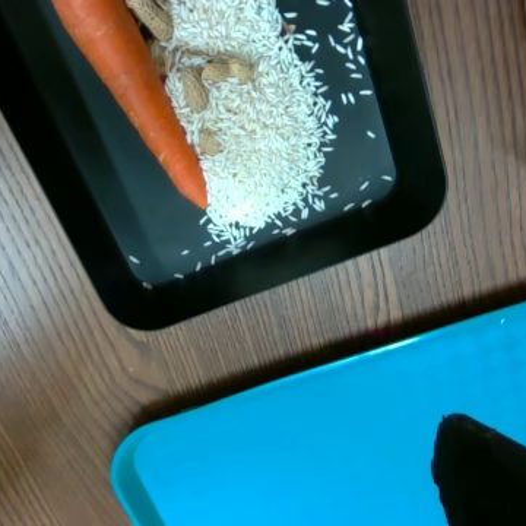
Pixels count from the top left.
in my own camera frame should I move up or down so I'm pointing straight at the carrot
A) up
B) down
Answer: A
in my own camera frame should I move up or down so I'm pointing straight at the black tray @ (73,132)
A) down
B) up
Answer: B
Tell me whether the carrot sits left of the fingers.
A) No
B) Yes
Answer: B
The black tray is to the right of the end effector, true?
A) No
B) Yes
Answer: A
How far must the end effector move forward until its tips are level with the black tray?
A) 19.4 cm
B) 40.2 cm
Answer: A
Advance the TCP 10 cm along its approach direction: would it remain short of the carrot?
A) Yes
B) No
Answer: A
